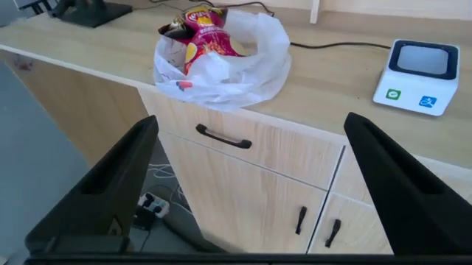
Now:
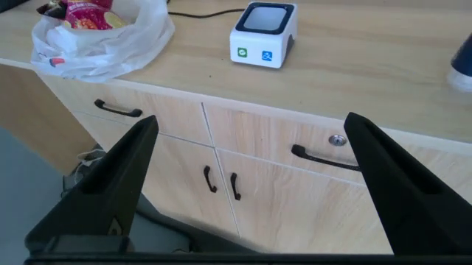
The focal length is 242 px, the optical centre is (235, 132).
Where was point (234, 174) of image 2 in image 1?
[338, 221]
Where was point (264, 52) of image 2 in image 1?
[425, 97]
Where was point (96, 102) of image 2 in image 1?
[198, 127]
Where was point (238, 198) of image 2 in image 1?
[328, 244]
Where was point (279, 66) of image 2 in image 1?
[439, 114]
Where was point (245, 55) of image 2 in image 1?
[396, 98]
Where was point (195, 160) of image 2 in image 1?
[292, 198]
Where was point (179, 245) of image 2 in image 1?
out of view
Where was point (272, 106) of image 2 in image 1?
[448, 163]
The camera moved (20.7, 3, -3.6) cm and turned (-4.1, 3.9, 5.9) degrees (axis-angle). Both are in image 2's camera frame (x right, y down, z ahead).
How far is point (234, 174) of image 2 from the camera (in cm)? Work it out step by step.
Match in image 1: (338, 221)
Lens distortion: small
Corrected for the turn = (338, 221) rotated by (4.1, -3.9, -5.9) degrees = (324, 190)
Shift in x = 324 − 234 = 90 px
Pixels from centre = 324 − 235 = 89 px
Depth = (focal length × move right − pixels from centre × move ahead) ÷ shift = (242 × 20.7 − 89 × (-3.6)) ÷ 90 = (5009.4 − (-320.4)) ÷ 90 = 5329.8 ÷ 90 = 59.2 cm
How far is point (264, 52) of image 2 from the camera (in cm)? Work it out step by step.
Match in image 1: (425, 97)
Lens distortion: small
Corrected for the turn = (425, 97) rotated by (4.1, -3.9, -5.9) degrees = (397, 63)
Shift in x = 397 − 264 = 133 px
Pixels from centre = 397 − 235 = 162 px
Depth = (focal length × move right − pixels from centre × move ahead) ÷ shift = (242 × 20.7 − 162 × (-3.6)) ÷ 133 = (5009.4 − (-583.2)) ÷ 133 = 5592.6 ÷ 133 = 42.0 cm
